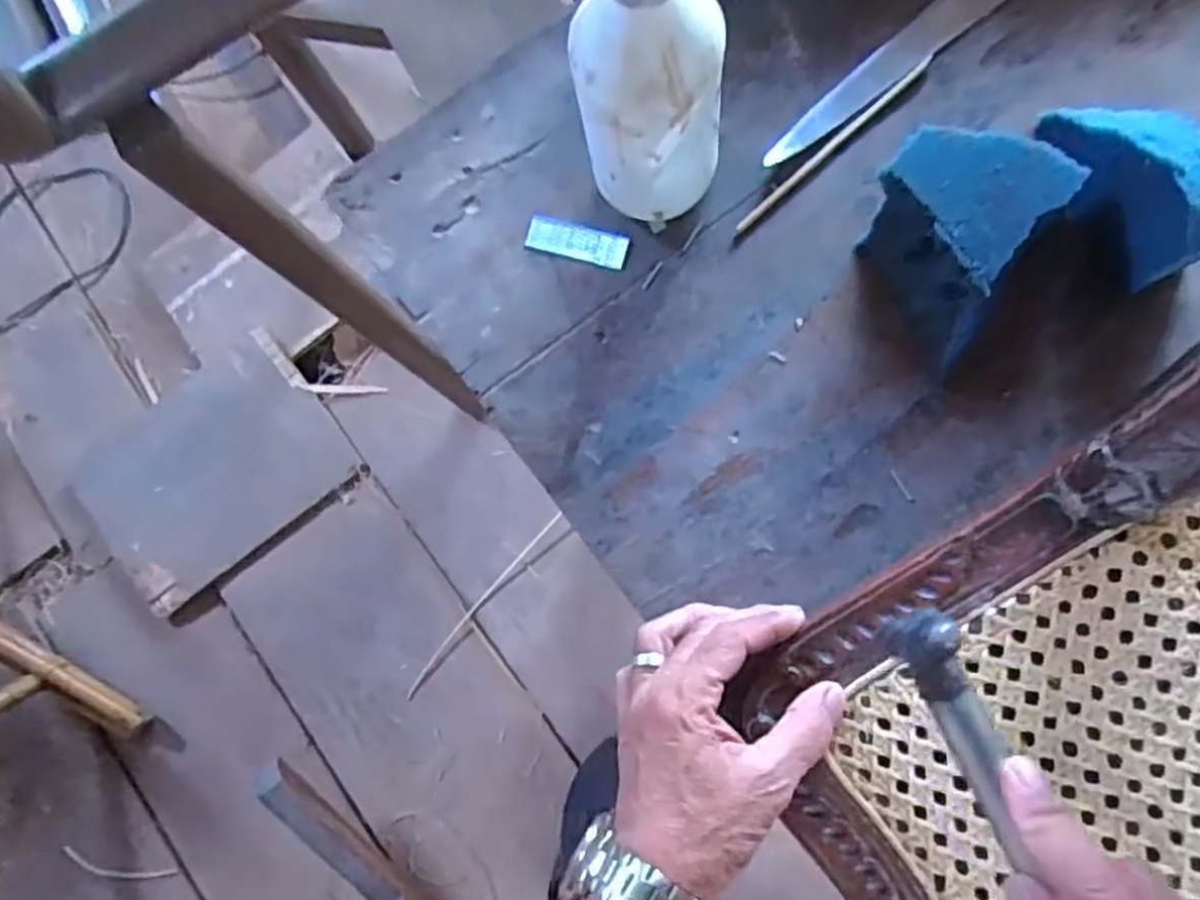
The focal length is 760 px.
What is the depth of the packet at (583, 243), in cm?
45.4
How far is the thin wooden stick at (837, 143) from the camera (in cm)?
45.3
